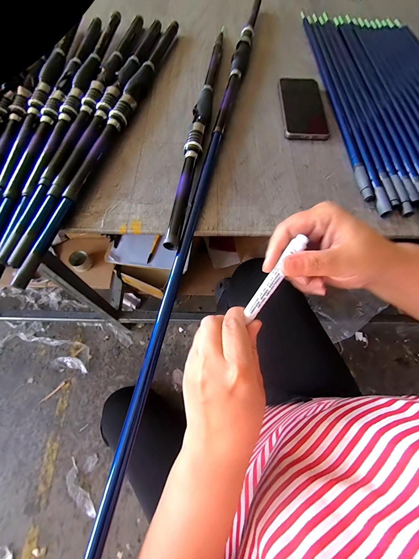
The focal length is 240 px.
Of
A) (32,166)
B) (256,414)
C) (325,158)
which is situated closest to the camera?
(256,414)

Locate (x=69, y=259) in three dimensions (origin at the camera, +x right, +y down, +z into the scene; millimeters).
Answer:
(-588, -82, 1003)

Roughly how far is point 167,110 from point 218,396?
48.2 centimetres

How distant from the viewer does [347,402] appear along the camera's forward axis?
24.1cm

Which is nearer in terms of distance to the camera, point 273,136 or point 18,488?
point 273,136

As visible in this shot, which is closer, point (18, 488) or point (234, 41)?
point (234, 41)

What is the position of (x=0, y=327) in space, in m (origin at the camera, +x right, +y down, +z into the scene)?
(-0.926, 0.210, 1.060)

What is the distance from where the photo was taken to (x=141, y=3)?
2.027 ft

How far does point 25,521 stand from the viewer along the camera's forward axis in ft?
2.62

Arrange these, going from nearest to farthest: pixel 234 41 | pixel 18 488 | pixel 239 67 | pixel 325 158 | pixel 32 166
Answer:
1. pixel 32 166
2. pixel 325 158
3. pixel 239 67
4. pixel 234 41
5. pixel 18 488

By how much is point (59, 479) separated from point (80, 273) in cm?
75.6

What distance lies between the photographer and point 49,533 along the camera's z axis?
0.78m

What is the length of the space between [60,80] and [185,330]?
2.904 ft

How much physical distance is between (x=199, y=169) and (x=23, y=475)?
1190 millimetres

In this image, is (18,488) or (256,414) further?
(18,488)

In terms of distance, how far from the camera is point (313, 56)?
1.699 ft

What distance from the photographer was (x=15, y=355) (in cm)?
102.9

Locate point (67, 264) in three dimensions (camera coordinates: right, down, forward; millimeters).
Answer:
(-589, -62, 996)

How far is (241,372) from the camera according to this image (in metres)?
0.17

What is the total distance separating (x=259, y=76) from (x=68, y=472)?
4.254 ft

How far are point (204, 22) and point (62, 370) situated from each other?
4.082ft

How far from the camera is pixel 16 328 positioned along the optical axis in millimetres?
1041

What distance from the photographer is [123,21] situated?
584 mm
